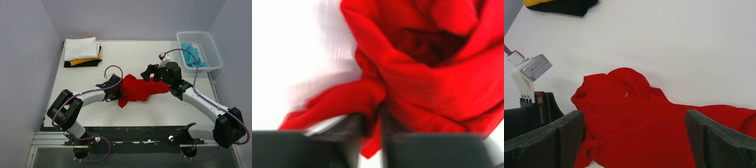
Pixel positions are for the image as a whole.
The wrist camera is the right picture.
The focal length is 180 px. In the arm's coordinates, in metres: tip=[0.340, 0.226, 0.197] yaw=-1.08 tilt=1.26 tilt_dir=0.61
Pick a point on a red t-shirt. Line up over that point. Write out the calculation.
Red t-shirt: at (645, 126)
Going straight down, the gripper lands at: (671, 135)
Error right in the picture ≈ -0.042 m
Error up in the picture ≈ 0.017 m
Picture right, in the arm's axes = (cos(yaw), sin(yaw)) = (cos(-1.08), sin(-1.08)) = (0.471, -0.882)
Picture up, in the arm's axes = (-sin(yaw), cos(yaw)) = (0.882, 0.471)
Move = error right * picture right + error up * picture up = -0.042 * (0.471, -0.882) + 0.017 * (0.882, 0.471) = (-0.005, 0.045) m
New position = tip + move = (0.340, 0.226) + (-0.005, 0.045) = (0.335, 0.271) m
Distance to move = sqrt((-0.005)^2 + 0.045^2) = 0.045 m
Lined up before moving (within 0.02 m)? 0.045 >= 0.02, so no
